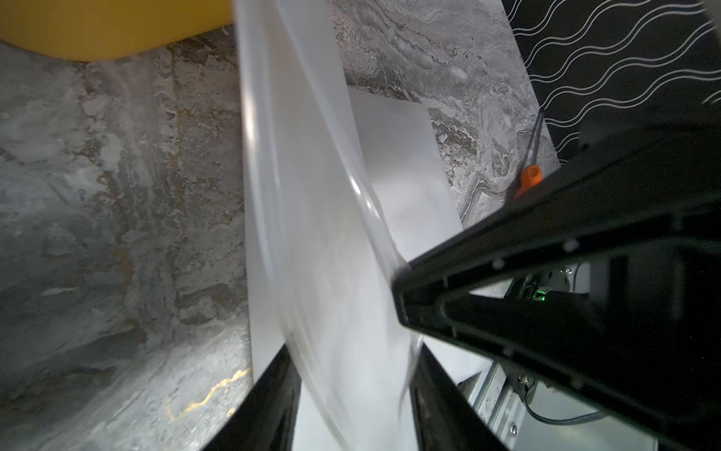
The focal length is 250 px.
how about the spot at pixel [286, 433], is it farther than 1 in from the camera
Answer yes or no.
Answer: yes
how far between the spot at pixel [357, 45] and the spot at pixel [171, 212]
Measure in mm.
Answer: approximately 190 mm
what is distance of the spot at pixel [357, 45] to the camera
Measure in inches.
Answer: approximately 8.7 in
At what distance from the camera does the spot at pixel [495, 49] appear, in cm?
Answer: approximately 36.6 cm
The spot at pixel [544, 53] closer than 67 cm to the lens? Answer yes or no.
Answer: yes
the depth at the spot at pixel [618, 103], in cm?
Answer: approximately 39.9 cm
